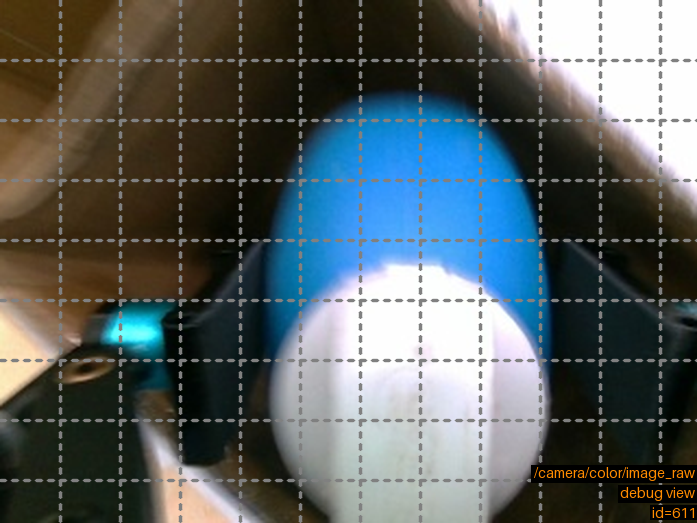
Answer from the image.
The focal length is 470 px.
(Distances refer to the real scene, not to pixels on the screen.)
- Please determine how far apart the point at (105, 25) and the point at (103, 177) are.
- 14.6 centimetres
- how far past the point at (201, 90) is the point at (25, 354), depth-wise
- 17.5 centimetres
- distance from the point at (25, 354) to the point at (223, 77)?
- 25.5 centimetres
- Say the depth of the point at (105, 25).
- 21.0 centimetres
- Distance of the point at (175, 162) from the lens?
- 12.3 centimetres
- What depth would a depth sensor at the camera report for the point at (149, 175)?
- 11.8 centimetres
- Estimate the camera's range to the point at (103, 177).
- 10.4 centimetres
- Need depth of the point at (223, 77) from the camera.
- 11.6 centimetres
